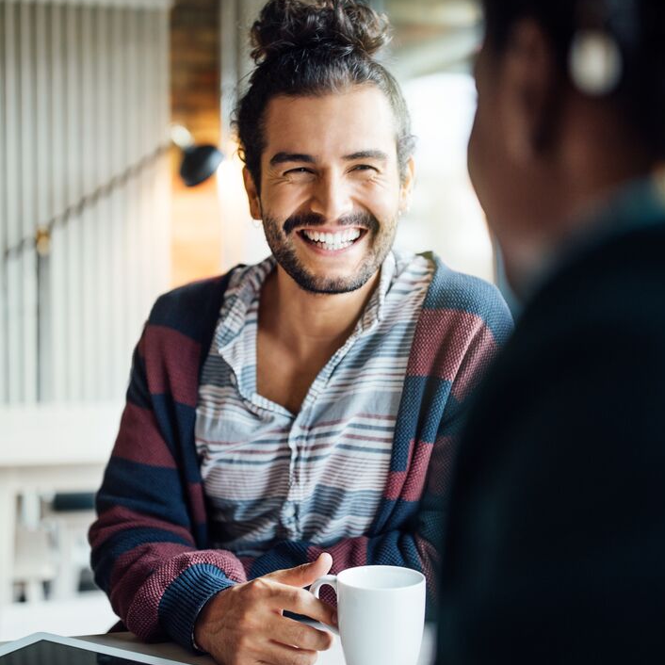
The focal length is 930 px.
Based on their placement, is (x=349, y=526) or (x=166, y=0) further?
(x=166, y=0)

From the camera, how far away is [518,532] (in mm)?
358

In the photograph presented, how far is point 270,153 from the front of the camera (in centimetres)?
126

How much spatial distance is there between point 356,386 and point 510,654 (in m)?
0.85

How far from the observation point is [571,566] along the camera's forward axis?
34cm

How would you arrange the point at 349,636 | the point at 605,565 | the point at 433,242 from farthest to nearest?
the point at 433,242 > the point at 349,636 > the point at 605,565

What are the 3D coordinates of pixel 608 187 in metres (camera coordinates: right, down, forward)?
(0.12, -0.06, 0.41)

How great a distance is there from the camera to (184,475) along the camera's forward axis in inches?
48.3

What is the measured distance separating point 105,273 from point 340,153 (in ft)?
12.3

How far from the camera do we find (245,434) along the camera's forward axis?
122 centimetres

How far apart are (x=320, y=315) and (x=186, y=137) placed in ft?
10.9

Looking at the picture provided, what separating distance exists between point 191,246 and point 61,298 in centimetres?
72

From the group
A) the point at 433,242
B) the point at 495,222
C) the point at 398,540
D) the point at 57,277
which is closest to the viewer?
the point at 495,222

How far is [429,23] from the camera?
11.2 feet

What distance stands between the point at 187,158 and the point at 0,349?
1.37m

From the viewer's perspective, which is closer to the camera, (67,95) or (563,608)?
(563,608)

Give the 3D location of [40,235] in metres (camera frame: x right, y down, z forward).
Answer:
(-1.41, -0.47, 4.50)

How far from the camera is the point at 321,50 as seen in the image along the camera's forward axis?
1.25 metres

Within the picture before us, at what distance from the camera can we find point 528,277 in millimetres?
464

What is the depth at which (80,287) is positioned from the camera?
15.6 feet

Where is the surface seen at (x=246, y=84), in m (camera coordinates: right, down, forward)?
(-0.13, -0.37, 1.39)

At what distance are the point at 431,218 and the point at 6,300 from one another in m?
2.27

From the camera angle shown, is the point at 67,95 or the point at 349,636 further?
the point at 67,95
